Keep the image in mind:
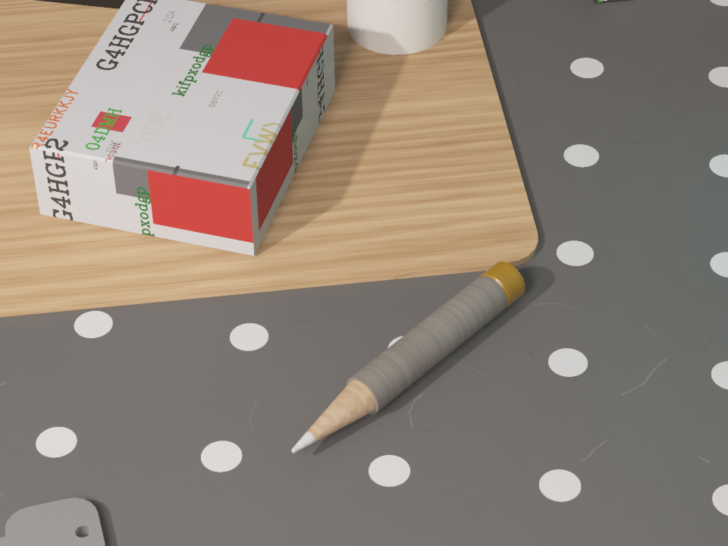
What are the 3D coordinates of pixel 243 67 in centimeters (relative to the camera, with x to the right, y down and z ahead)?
(-3.8, -6.5, 62.2)

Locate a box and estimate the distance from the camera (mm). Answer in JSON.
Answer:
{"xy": [186, 123], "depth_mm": 602}

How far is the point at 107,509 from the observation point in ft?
1.741

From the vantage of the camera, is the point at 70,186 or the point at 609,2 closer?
the point at 70,186

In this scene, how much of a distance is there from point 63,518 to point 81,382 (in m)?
0.053

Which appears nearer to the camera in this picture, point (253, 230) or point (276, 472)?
point (276, 472)

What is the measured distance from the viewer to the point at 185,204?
0.593 m

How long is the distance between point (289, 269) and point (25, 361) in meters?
0.084

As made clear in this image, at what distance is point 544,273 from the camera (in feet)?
1.957

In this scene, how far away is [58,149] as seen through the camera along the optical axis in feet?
1.947

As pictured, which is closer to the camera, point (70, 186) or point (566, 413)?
point (566, 413)

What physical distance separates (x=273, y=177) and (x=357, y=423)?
0.092 metres

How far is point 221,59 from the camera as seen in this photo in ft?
2.051

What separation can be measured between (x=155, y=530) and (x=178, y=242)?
112mm

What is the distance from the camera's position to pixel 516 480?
0.537 m

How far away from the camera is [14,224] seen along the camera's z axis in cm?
61.2

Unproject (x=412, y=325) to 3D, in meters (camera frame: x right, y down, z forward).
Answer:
(0.014, 0.016, 0.581)

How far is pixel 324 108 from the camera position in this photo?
2.130ft
